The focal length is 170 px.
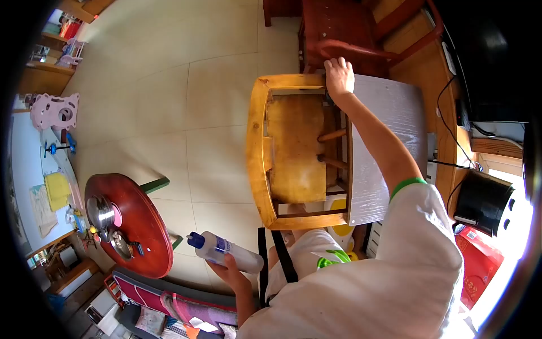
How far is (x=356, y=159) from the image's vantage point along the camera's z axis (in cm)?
45.6

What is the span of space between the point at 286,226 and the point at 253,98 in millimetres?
391

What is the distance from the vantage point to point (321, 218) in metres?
0.491

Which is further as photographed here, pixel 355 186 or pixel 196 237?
pixel 355 186

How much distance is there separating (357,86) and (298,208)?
565 mm

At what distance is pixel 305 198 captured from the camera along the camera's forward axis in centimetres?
66.9

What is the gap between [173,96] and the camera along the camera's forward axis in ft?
4.090

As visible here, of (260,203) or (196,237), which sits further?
(260,203)

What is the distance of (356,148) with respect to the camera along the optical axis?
1.477 ft

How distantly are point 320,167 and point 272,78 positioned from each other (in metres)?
0.369

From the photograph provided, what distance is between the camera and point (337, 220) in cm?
49.6

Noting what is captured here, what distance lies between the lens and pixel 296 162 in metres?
0.638

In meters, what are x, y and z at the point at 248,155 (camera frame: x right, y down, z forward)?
(-0.065, -0.022, 0.487)

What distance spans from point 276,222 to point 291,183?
0.191m

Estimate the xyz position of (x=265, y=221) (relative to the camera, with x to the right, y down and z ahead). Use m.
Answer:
(-0.016, 0.175, 0.503)

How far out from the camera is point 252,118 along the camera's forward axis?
0.470m

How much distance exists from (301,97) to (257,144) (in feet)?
0.927

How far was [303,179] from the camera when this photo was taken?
651 mm

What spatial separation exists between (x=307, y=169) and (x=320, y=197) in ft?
0.425

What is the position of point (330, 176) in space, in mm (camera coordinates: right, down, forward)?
(310, 68, 875)
